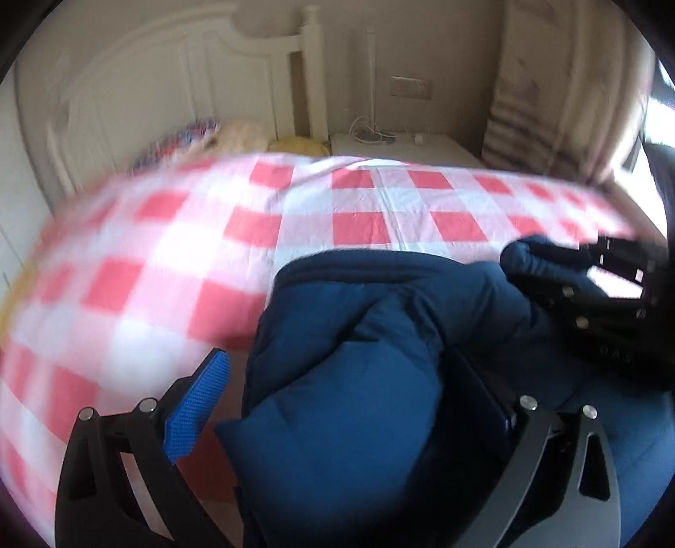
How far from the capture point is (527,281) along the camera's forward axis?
0.134 metres

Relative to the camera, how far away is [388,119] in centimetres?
89.4

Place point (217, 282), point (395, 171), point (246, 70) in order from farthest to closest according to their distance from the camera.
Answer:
point (246, 70) → point (395, 171) → point (217, 282)

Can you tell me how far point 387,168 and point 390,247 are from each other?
0.593 ft

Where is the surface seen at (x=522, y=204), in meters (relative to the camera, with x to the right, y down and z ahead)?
(0.279, -0.113, 0.310)

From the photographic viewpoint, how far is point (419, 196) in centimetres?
31.0

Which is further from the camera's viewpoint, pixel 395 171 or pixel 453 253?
pixel 395 171

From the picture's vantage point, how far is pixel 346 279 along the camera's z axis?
0.130 m

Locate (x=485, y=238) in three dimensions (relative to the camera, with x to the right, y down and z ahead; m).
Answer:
(0.164, -0.045, 0.256)

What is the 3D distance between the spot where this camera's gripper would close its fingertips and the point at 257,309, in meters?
0.098

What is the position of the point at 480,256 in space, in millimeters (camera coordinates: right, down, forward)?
(145, -23, 237)

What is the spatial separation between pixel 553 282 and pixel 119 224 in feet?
1.257

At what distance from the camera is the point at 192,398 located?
0.251 feet

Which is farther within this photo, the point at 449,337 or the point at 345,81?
the point at 345,81

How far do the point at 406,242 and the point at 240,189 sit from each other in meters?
0.204

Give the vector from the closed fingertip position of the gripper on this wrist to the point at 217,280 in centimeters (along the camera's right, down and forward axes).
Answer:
(-10.0, -3.3, 7.4)

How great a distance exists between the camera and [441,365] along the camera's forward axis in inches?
4.18

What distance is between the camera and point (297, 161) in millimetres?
362

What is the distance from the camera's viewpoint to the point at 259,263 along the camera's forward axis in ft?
0.772

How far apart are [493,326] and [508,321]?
0.010 meters

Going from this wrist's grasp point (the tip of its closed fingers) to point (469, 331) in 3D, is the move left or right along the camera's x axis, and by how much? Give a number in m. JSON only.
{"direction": "right", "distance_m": 0.064}

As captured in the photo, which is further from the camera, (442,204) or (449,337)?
(442,204)

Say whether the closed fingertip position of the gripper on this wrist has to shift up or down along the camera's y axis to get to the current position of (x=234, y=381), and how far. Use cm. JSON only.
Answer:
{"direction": "down", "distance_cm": 3.6}

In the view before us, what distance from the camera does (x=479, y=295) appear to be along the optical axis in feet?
0.388

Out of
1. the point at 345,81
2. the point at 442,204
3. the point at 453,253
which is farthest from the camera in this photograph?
the point at 345,81

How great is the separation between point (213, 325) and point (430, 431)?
16.1cm

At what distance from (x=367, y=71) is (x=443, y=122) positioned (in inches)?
15.50
